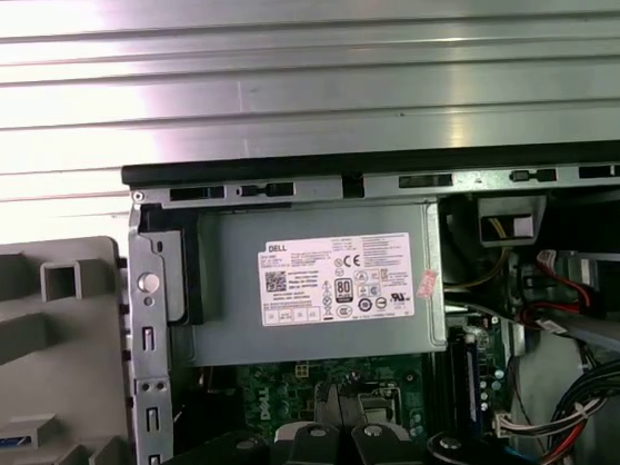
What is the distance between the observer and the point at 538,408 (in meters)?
0.38

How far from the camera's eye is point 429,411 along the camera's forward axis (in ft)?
1.19

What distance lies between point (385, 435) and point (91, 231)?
1.100 ft

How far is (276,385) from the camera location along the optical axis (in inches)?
14.30

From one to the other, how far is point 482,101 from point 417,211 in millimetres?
218

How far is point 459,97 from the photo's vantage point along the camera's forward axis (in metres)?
0.39

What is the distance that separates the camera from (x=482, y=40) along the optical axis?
389 millimetres

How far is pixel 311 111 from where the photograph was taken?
0.38 metres

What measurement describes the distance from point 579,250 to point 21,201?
0.44 meters

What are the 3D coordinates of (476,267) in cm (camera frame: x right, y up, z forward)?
(14.3, -3.0, 37.8)

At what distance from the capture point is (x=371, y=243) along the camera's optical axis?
0.23 metres

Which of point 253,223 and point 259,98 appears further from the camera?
point 259,98

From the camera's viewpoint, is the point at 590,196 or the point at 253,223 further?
the point at 590,196

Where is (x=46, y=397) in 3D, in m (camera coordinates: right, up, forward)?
(-0.221, -0.139, 0.366)

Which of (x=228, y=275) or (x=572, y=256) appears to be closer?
(x=228, y=275)

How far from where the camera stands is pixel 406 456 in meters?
0.11

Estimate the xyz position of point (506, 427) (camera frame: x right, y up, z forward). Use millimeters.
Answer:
(152, -152, 340)

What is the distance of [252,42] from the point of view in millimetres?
383

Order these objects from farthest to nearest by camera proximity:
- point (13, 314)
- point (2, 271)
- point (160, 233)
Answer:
point (13, 314)
point (2, 271)
point (160, 233)

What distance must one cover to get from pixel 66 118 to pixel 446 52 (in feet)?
1.11

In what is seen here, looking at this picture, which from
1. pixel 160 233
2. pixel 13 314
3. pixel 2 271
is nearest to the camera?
pixel 160 233

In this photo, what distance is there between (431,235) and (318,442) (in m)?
0.14

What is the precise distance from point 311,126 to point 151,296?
22.7 centimetres
